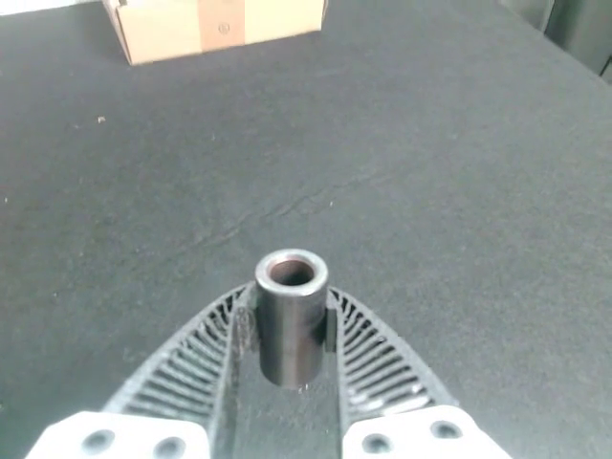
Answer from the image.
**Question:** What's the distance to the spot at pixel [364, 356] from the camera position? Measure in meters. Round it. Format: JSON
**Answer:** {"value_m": 0.10}

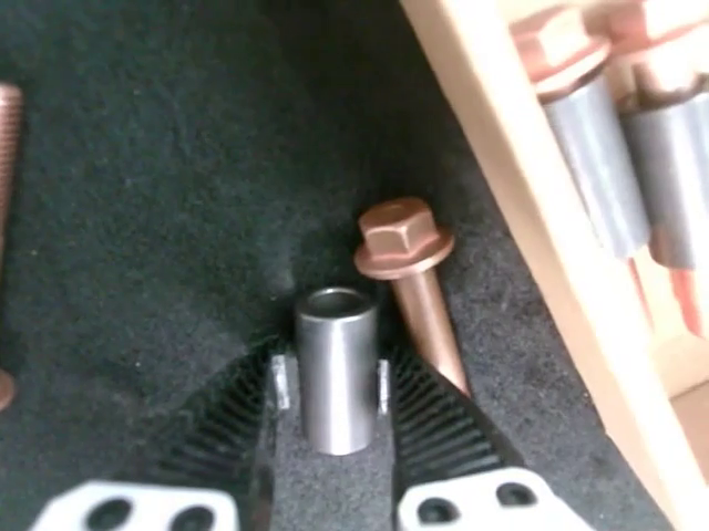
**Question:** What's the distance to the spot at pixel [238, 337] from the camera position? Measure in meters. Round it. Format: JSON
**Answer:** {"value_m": 0.12}

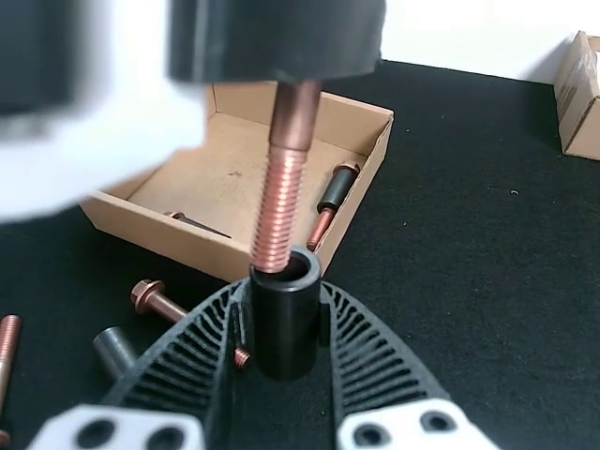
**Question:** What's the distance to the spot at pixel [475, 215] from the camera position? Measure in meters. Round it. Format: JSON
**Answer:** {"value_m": 0.30}

